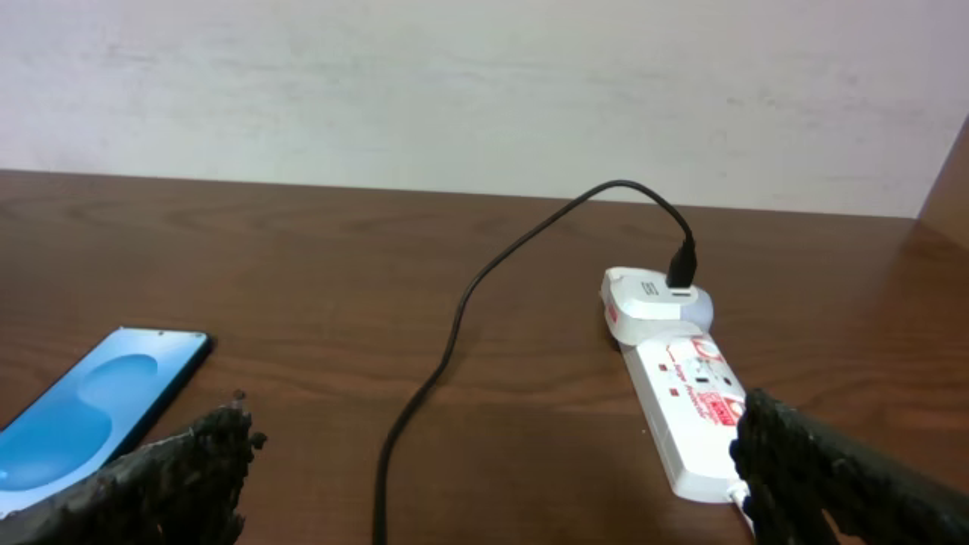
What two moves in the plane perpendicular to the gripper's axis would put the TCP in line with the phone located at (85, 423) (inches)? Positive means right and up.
(-9.0, -4.9)
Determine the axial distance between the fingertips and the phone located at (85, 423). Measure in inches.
5.7
